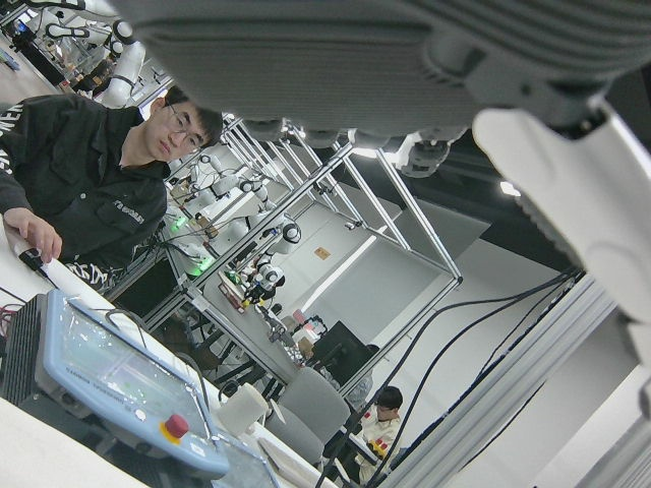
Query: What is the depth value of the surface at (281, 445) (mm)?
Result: 1386 mm.
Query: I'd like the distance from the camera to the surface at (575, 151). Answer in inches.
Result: 3.2 in.
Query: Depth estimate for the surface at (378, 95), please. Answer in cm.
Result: 9.5 cm.
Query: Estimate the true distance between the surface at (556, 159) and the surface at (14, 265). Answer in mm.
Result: 978 mm.
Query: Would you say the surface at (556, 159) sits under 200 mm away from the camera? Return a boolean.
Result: True
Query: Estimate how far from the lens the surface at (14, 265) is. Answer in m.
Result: 0.850 m.
